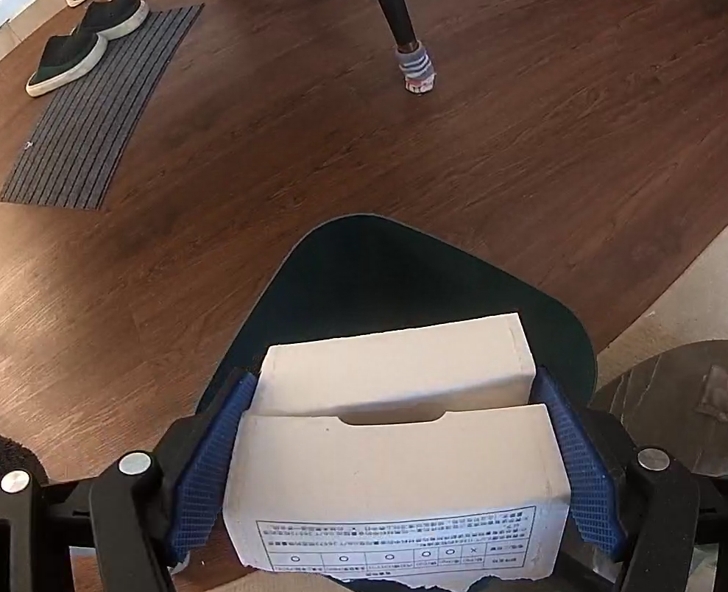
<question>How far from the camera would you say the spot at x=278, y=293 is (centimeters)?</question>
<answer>31</answer>
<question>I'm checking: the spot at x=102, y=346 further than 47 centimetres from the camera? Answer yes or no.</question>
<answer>Yes.</answer>
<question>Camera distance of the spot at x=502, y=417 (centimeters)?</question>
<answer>10</answer>
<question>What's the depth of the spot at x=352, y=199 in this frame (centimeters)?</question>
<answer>64</answer>
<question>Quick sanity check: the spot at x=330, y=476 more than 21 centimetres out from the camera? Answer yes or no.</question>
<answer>No.</answer>
